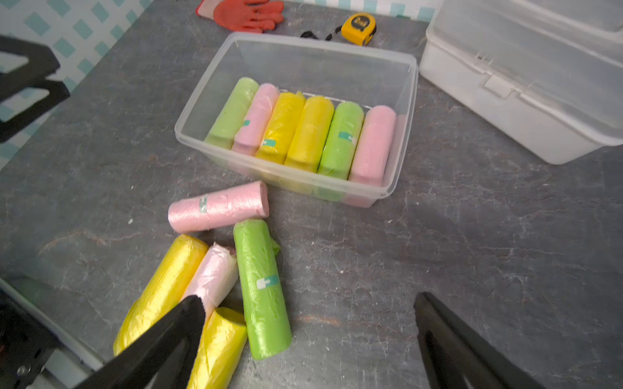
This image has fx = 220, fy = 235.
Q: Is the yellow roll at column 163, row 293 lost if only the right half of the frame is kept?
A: yes
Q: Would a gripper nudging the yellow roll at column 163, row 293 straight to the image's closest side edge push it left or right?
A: left
